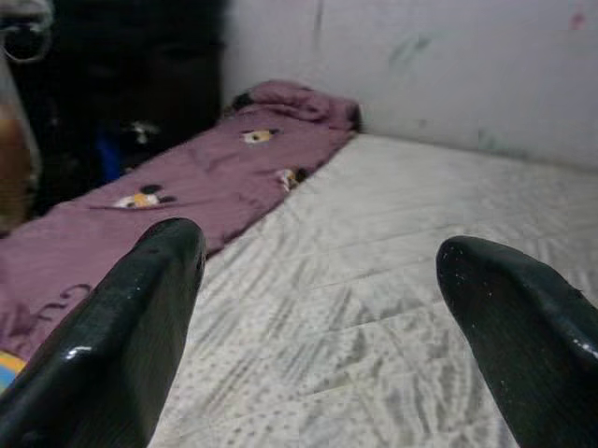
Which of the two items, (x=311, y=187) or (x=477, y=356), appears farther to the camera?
(x=311, y=187)

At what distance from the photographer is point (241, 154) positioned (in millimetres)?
1056

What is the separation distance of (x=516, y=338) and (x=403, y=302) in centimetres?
57.8

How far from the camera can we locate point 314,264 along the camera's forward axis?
27.73 inches

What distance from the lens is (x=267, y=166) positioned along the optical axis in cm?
99.3

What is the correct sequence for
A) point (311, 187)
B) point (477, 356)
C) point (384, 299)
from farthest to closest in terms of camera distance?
point (311, 187) > point (384, 299) > point (477, 356)

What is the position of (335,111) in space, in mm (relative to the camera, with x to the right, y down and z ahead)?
(111, -365, 1223)

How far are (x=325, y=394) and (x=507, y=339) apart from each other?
1.488 ft

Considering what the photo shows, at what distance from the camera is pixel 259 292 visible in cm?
63.8

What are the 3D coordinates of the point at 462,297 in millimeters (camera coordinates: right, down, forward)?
(39, 17, 90)

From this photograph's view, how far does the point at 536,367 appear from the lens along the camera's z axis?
0.212ft

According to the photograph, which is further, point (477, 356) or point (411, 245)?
point (411, 245)

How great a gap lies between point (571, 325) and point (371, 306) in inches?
22.48

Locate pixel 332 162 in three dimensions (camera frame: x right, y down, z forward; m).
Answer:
(0.088, -0.177, 1.091)

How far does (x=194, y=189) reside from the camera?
897mm

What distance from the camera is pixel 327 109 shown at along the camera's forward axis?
4.063 ft

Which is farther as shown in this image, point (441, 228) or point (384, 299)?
point (441, 228)

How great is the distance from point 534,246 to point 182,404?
2.338 feet

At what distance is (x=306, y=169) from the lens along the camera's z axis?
100.3 cm

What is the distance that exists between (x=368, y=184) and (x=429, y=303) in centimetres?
43.0

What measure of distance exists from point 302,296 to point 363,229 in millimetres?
243

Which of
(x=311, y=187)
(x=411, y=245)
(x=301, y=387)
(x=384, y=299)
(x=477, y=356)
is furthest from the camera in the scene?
(x=311, y=187)

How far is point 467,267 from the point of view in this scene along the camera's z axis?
0.289 ft
